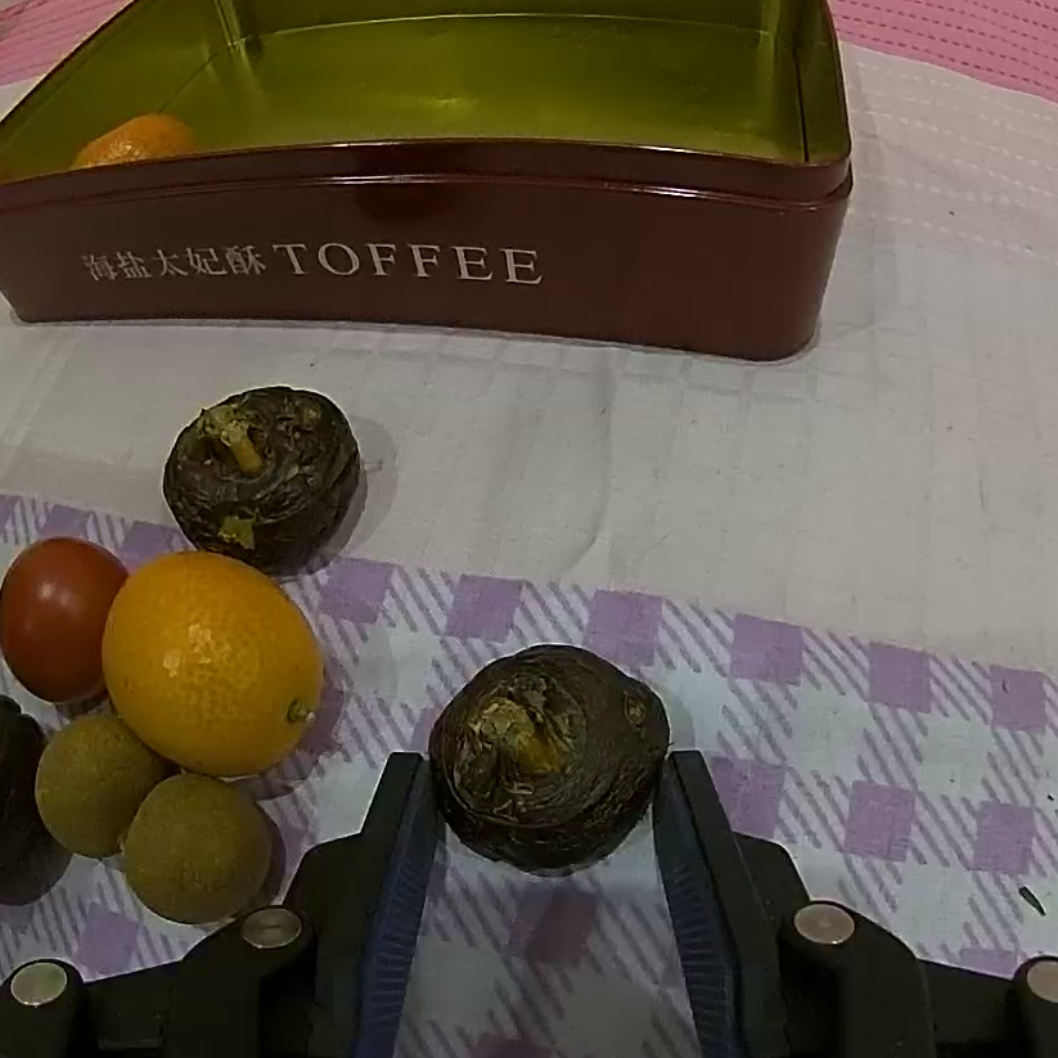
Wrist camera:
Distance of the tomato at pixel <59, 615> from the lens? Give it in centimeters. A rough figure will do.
roughly 12 centimeters
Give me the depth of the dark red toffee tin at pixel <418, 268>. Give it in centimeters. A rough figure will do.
roughly 16 centimeters
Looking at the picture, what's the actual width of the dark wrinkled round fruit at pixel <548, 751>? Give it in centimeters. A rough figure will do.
roughly 3 centimeters
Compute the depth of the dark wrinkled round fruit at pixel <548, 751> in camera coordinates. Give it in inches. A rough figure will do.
roughly 4 inches
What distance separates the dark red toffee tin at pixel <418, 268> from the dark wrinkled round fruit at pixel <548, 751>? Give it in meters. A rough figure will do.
roughly 0.11 meters
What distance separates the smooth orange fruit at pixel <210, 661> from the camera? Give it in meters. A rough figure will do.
roughly 0.11 meters
